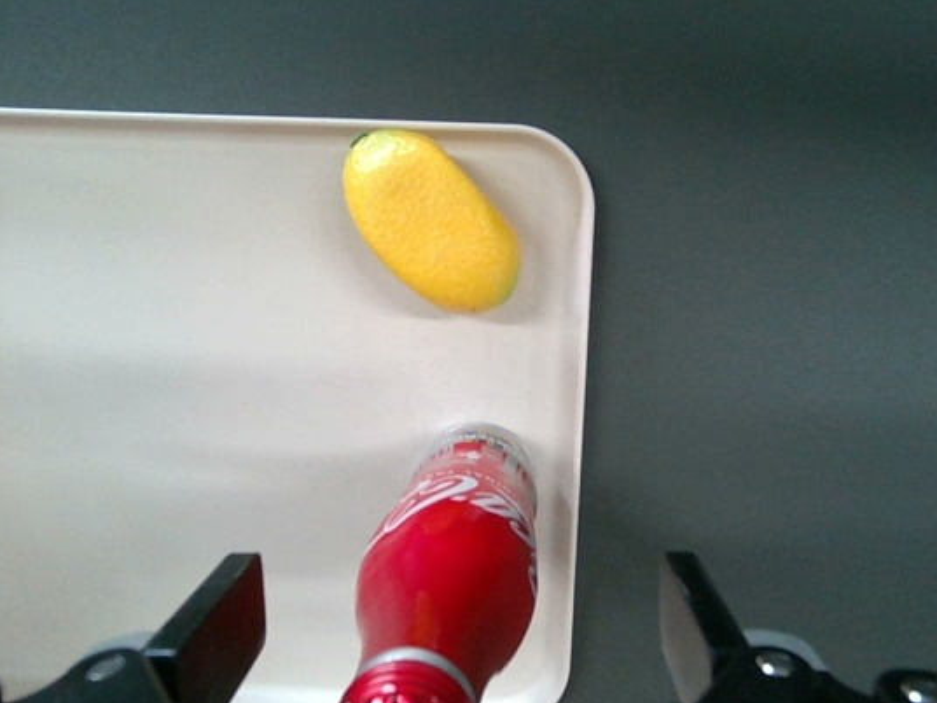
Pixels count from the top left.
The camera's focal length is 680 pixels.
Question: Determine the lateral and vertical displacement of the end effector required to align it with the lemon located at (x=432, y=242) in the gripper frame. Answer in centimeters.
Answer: 1.5 cm left / 7.4 cm up.

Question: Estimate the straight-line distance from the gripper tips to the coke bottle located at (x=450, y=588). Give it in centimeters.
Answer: Approximately 1.0 cm.

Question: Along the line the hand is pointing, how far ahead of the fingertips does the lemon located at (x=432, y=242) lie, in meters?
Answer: Approximately 0.106 m.

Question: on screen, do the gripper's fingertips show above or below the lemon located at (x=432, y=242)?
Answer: Below.

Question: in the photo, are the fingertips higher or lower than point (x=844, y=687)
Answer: Higher.

